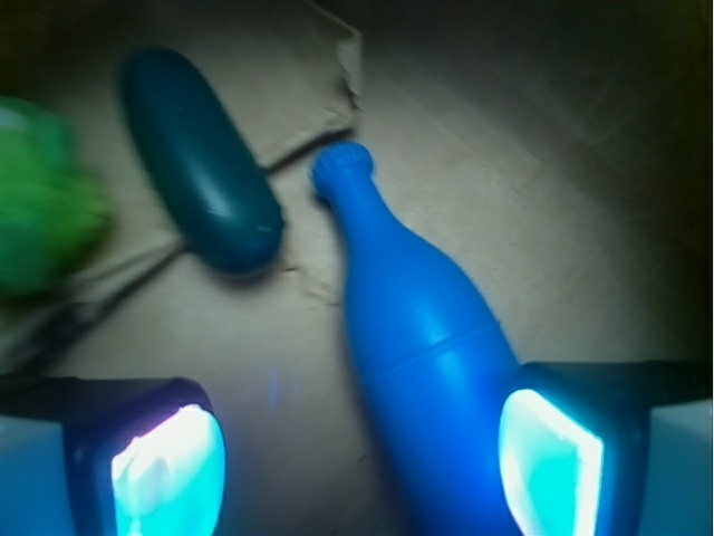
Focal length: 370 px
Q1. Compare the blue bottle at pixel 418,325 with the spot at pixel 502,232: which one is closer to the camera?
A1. the blue bottle at pixel 418,325

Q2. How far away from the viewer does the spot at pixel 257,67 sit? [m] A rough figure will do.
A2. 0.11 m

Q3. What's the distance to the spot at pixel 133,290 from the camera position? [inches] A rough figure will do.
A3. 4 in

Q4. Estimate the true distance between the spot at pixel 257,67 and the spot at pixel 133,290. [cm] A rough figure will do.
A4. 8 cm

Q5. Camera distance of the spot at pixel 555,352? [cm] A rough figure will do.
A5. 10 cm

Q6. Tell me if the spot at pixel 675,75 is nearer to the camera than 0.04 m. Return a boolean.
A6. false

